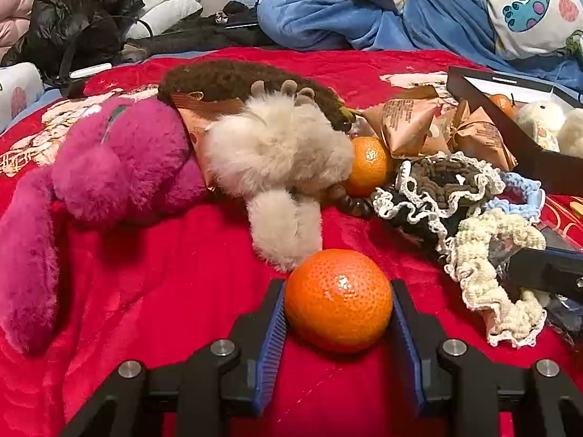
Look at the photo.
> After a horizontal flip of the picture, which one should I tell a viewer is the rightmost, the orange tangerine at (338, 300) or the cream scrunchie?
the orange tangerine
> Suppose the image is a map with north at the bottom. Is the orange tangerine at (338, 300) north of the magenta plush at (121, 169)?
yes
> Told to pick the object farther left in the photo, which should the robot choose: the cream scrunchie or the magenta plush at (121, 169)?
the magenta plush
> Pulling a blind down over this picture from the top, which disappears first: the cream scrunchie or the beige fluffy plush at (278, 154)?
the beige fluffy plush
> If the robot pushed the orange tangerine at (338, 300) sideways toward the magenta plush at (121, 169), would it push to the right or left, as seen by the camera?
left
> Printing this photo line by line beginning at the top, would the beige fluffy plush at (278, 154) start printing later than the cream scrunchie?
no
